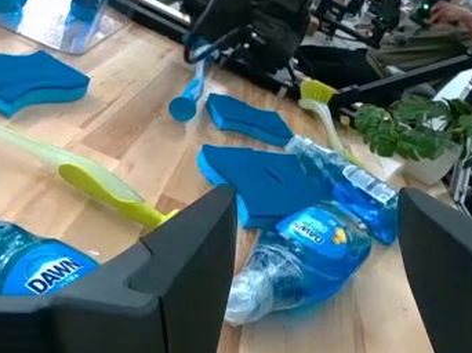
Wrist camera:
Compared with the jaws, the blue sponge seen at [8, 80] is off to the left.
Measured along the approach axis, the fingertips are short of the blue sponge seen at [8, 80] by 11.3in.
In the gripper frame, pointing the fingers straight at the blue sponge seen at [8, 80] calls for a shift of 10.1in left and 1.3in down.
